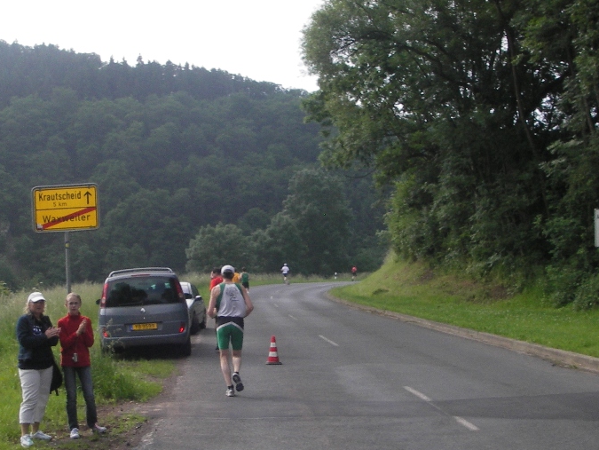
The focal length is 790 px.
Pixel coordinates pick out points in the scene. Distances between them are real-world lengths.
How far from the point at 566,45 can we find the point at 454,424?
59.7ft

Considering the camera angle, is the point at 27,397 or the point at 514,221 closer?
the point at 27,397

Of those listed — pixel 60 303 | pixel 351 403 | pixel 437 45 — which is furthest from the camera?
pixel 437 45

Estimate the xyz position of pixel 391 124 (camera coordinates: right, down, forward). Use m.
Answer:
(3.86, -4.19, 32.99)

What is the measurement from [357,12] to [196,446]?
984 inches

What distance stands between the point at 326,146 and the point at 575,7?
55.9ft

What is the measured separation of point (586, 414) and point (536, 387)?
7.33ft

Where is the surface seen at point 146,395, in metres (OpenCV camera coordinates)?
(-2.17, 2.42, 11.13)

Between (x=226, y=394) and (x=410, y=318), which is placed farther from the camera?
(x=410, y=318)

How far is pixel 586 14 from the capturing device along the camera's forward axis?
68.4ft

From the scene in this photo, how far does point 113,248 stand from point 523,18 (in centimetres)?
5603

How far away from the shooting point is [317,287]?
195ft

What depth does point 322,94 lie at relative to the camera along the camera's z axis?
1372 inches

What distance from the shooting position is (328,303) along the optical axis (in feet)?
122

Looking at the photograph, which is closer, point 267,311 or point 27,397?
point 27,397

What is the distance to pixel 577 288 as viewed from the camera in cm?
2561

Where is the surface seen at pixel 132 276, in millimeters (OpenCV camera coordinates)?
(-3440, 1061, 16158)

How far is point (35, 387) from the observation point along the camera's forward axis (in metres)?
8.08

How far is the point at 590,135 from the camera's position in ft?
79.1

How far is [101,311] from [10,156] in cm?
5963

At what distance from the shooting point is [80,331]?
27.1ft

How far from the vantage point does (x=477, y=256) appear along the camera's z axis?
32.8 meters

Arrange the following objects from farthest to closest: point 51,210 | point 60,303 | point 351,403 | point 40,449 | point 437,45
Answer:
point 437,45
point 60,303
point 51,210
point 351,403
point 40,449
